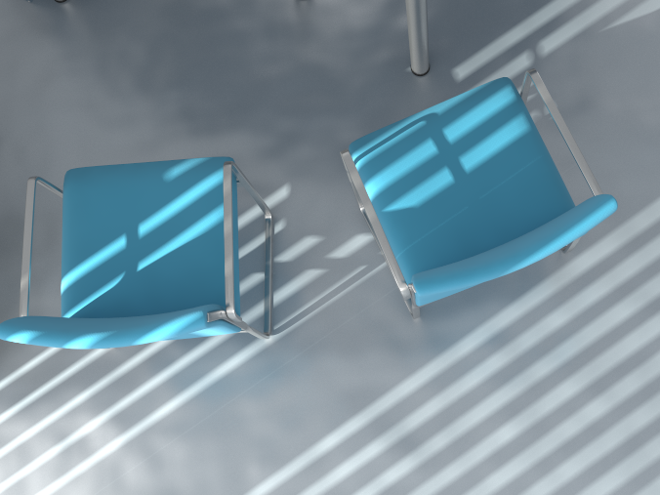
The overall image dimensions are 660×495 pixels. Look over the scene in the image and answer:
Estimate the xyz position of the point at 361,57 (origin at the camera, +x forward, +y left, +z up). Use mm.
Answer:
(2799, -104, 621)

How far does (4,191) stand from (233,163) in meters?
1.03

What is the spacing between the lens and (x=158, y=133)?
2829 mm

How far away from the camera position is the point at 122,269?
2.32 m

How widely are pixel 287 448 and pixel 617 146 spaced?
1.35 m

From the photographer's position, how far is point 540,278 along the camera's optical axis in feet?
8.43

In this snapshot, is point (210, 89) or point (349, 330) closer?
point (349, 330)

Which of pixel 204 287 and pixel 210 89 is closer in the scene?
pixel 204 287

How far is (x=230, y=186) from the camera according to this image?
2176mm

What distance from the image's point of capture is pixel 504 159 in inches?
88.6

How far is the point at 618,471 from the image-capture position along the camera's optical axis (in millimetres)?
2428

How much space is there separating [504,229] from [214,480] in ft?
3.69

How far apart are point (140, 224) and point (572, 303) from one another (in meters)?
1.26

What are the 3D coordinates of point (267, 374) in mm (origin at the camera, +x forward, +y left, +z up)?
(2612, 187, -379)

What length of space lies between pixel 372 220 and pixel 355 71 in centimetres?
85

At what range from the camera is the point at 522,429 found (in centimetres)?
248

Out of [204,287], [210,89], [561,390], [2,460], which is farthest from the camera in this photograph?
[210,89]

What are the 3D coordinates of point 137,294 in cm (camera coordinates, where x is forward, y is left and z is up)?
(231, 51, -12)

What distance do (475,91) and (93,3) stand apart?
1.43m

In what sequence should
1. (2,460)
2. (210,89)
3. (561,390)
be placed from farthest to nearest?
(210,89)
(2,460)
(561,390)

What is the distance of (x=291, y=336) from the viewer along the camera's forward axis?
263 centimetres

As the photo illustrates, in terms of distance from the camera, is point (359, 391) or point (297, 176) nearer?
point (359, 391)

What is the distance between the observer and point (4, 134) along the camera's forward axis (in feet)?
9.51
